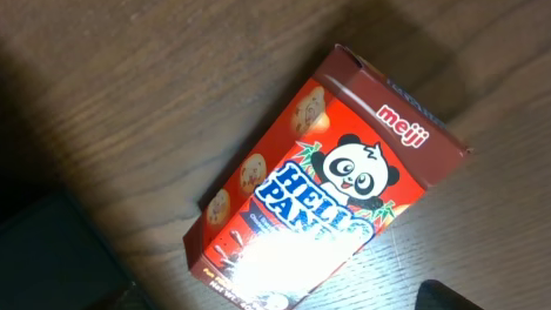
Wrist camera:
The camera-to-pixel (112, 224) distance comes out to 10 inches.
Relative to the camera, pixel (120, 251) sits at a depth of 10 inches.
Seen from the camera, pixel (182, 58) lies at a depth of 8 inches.
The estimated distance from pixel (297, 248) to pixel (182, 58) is 5 inches.
